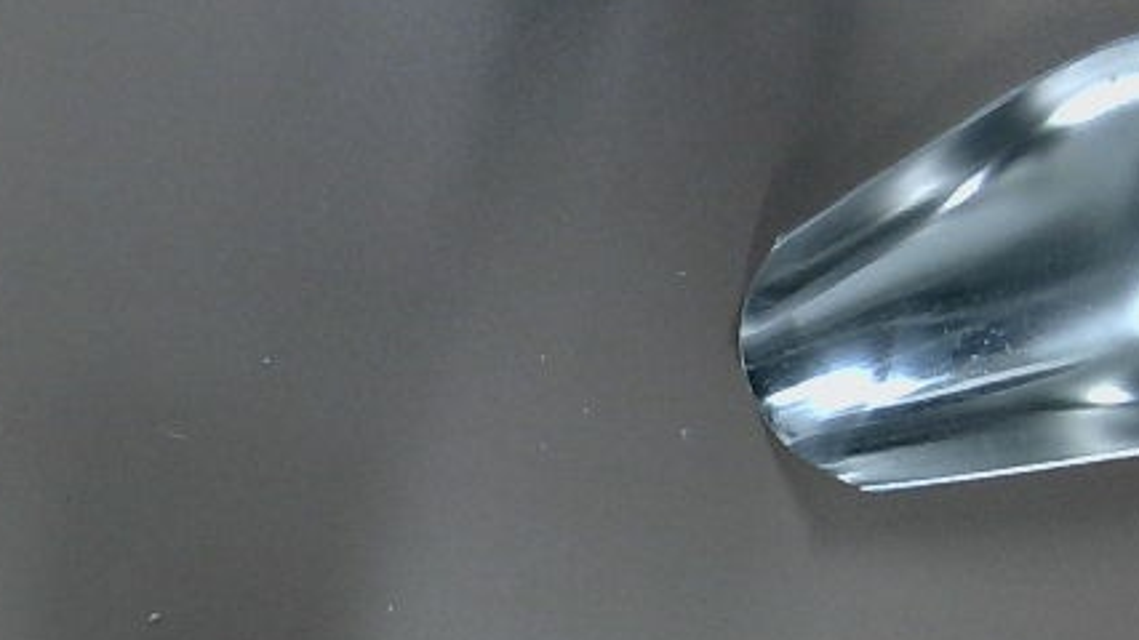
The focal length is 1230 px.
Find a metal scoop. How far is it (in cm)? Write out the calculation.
Pixel: (1030, 262)
Edges: (995, 100), (1050, 467)
Size in the image = √((1050 - 995)² + (467 - 100)²) = 371 px
True size ≈ 9.2 cm
Distance = focal length × true size / size in the image = 1230 × 9.2 / 371 = 30.5 cm
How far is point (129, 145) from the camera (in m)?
0.34
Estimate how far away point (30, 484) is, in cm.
33.9
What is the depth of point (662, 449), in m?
0.34
